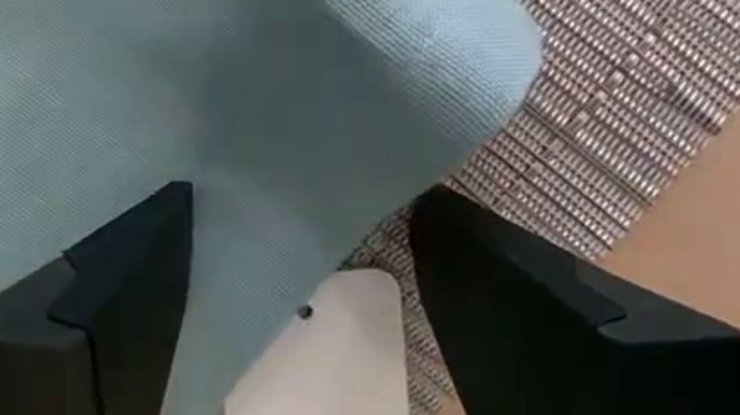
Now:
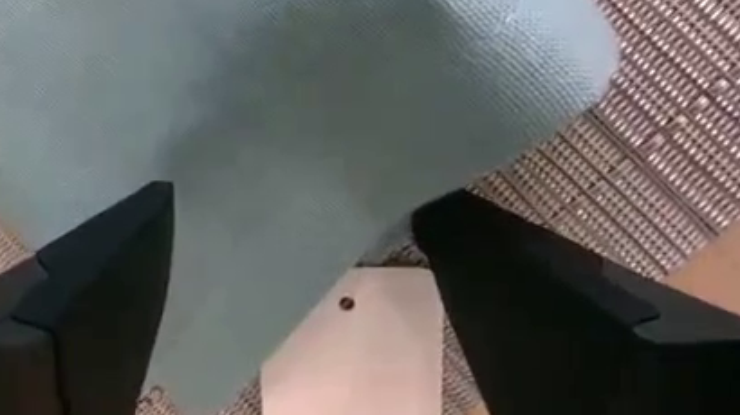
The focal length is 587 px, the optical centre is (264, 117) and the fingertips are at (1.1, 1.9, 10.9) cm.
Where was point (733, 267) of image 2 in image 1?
[669, 236]
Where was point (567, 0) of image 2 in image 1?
[490, 2]
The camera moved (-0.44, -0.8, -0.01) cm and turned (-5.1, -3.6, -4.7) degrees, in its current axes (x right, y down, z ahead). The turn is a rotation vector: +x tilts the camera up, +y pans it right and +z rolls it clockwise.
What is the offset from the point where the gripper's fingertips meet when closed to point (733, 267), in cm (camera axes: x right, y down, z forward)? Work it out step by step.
In image 1: (669, 236)
Lens distortion: small
Corrected for the turn = (669, 236) rotated by (5.1, 3.6, 4.7) degrees = (709, 222)
Parallax in y = 222 − 267 = -45 px
Pixels from centre = 222 − 117 = 105 px
Depth = (focal length × move down − pixels from centre × move ahead) ÷ parallax = (587 × (-0.8) − 105 × (-0.01)) ÷ (-45) = (-469.6 − (-1.05)) ÷ (-45) = -468.55 ÷ (-45) = 10.4 cm
Right of the camera = (x − centre x) × depth ÷ focal length = (733 − 264) × 10.4 ÷ 587 = 8.3 cm
Down from the camera = (y − centre y) × depth ÷ focal length = (267 − 117) × 10.4 ÷ 587 = 2.7 cm
From the fingertips = (right, down, depth) − fingertips = (8.3, 2.7, 10.4) − (1.1, 1.9, 10.9) = (7.2, 0.8, -0.5) cm
Would the fingertips close on that exact spot? no
